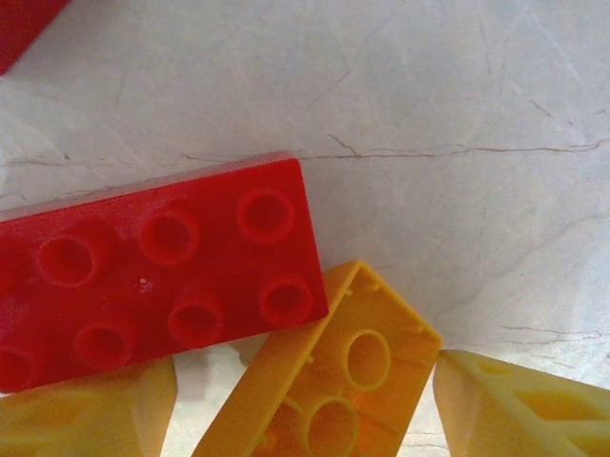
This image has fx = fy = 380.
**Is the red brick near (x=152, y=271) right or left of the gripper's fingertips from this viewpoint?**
Left

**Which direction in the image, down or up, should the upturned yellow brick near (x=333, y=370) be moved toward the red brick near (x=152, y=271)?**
Up

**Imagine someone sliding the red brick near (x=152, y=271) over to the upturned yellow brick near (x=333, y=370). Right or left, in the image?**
Right

